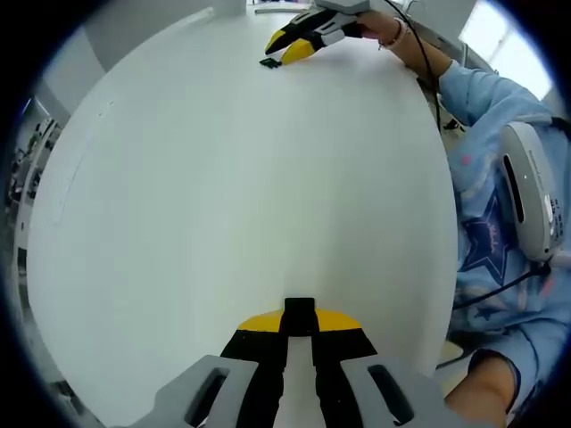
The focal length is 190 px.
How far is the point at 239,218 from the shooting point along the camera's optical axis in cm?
13.6

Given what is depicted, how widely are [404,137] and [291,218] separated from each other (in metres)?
0.155

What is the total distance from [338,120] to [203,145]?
5.23 inches

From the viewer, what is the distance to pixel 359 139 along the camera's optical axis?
0.159 metres

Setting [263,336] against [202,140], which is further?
[202,140]

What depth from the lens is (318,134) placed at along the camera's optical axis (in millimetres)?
159

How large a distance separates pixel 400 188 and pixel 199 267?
0.585 ft

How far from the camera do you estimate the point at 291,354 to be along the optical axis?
0.364ft

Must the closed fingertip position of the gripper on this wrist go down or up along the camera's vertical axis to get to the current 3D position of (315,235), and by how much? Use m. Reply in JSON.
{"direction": "up", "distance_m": 0.042}

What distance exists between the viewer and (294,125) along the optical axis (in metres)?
0.160

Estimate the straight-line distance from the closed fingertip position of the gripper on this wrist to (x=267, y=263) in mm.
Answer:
29

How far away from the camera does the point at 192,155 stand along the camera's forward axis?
0.489 ft

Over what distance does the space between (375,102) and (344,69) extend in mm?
84

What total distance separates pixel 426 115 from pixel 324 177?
0.200 metres

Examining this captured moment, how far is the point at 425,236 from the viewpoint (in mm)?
137

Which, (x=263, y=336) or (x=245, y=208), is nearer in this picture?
(x=263, y=336)

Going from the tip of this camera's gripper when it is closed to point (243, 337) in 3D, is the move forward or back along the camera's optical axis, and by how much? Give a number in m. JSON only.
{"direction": "back", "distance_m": 0.055}

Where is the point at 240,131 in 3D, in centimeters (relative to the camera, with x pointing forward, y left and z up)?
(15.7, 5.0, 8.7)

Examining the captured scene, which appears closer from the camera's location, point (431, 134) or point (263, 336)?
point (263, 336)

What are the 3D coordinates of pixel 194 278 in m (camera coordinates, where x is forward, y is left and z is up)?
(0.123, 0.075, -0.041)

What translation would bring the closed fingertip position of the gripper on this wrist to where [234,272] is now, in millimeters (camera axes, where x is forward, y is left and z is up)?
(2, 40, 16)

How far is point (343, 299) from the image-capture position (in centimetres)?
12.4

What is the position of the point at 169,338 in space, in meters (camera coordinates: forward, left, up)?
(0.108, 0.103, -0.094)

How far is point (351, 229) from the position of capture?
0.449ft

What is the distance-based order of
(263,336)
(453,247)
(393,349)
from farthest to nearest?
1. (453,247)
2. (393,349)
3. (263,336)

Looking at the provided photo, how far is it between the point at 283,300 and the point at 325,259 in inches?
1.60

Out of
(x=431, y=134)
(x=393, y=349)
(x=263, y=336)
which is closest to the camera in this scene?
(x=263, y=336)
